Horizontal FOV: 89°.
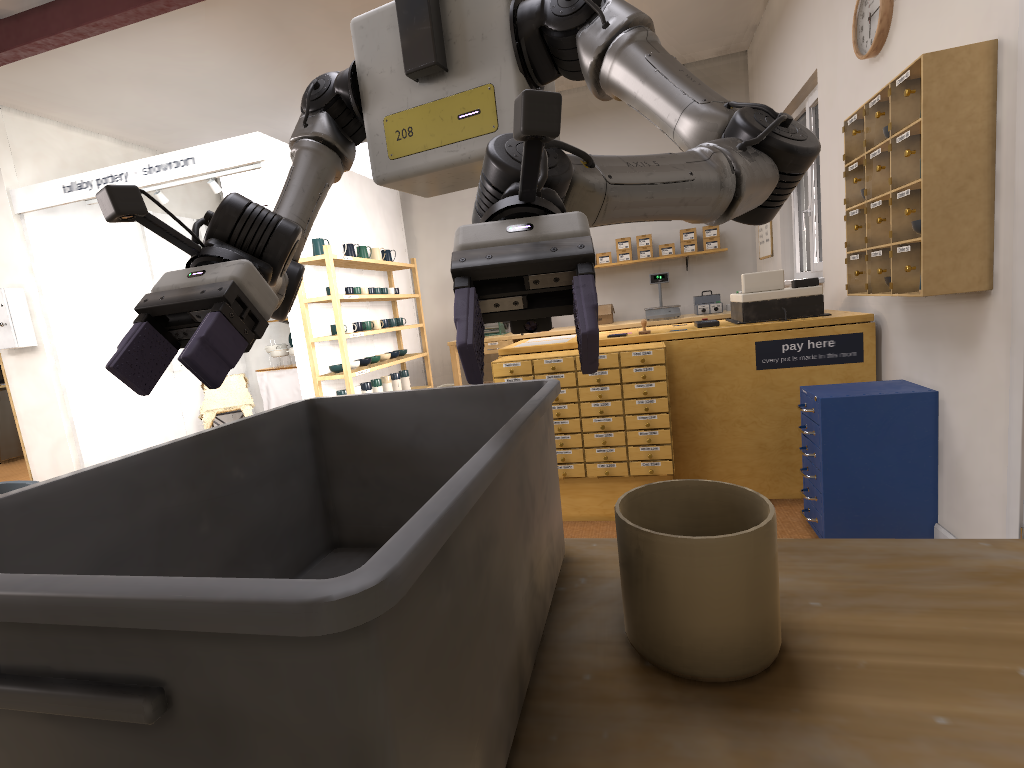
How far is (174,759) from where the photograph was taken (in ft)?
0.609

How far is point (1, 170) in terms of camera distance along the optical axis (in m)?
3.967

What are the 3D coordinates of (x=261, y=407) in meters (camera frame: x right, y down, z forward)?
(-3.004, 0.282, 6.221)

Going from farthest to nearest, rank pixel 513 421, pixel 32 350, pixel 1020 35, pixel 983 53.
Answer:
pixel 32 350 → pixel 983 53 → pixel 1020 35 → pixel 513 421

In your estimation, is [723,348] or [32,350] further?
[32,350]

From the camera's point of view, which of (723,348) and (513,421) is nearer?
(513,421)

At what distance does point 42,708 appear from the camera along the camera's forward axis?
0.609 feet

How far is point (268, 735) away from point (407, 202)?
19.069 feet

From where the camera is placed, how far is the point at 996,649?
1.110 feet

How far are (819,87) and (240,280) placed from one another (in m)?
3.526

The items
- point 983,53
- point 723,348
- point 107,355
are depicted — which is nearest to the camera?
point 983,53

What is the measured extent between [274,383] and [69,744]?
5989mm

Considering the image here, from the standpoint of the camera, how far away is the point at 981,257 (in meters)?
1.595

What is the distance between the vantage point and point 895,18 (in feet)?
6.736

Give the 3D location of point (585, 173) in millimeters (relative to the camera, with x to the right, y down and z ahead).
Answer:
(61, -174, 429)

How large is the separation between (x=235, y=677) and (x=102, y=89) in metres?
5.367

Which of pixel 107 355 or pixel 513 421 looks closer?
pixel 513 421

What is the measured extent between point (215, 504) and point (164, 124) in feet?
18.641

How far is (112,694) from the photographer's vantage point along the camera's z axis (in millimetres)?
178

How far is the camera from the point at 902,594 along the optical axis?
1.330 ft

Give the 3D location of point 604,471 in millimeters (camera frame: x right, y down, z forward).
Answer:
(451, 427, 2531)

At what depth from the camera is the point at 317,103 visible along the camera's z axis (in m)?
0.908

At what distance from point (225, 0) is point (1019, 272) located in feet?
13.231
